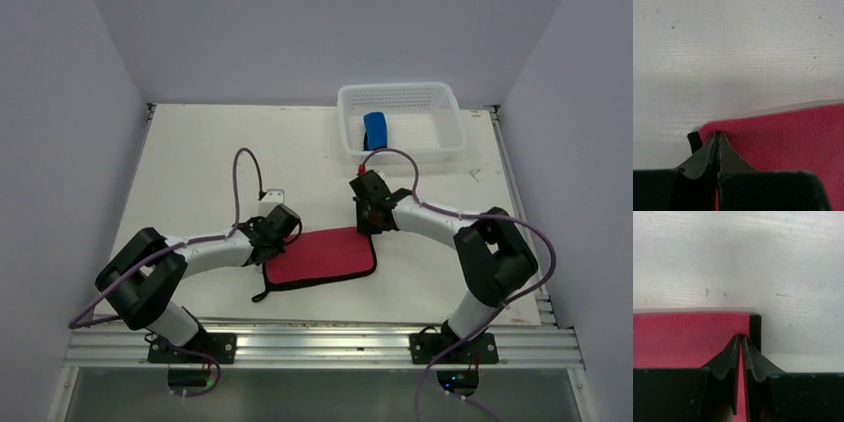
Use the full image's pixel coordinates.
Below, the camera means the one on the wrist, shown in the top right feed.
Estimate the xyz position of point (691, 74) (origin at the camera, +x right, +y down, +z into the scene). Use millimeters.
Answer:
(-40, -26, 145)

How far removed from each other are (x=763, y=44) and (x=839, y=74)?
6.7cm

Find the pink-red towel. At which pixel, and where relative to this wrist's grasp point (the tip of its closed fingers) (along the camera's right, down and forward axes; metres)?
(805, 145), offset (0.073, 0.008, 0.000)

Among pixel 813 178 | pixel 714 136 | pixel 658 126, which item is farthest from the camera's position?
pixel 658 126

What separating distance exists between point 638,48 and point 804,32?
139mm

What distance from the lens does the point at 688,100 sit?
0.484ft

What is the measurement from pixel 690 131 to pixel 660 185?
0.124 meters

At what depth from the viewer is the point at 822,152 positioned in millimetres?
147

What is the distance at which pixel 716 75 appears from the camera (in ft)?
0.475

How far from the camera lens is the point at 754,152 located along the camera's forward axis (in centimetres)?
15.0

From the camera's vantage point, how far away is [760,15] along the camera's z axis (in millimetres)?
138

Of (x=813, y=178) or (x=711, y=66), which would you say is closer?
(x=813, y=178)

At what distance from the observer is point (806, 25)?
0.139m

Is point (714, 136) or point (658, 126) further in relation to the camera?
point (658, 126)

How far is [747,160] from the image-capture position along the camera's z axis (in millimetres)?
151

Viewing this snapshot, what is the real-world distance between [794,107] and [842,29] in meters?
0.072

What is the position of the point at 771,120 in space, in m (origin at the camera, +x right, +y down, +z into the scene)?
(0.027, 0.013, 0.145)

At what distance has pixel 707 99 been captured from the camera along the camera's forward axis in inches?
5.81
